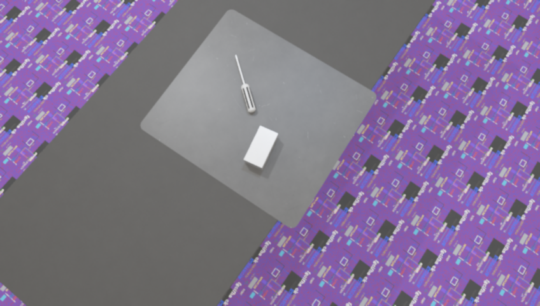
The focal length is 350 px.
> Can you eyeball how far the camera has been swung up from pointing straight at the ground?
13 deg.
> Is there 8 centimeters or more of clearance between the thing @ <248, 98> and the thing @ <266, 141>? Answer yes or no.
No.
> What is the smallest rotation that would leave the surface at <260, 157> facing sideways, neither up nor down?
90 deg.
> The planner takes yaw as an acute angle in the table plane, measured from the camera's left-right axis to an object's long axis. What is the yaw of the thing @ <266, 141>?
65 deg.
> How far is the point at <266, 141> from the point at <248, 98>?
12 centimeters.
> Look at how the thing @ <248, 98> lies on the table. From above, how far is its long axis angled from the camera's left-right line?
74 deg.
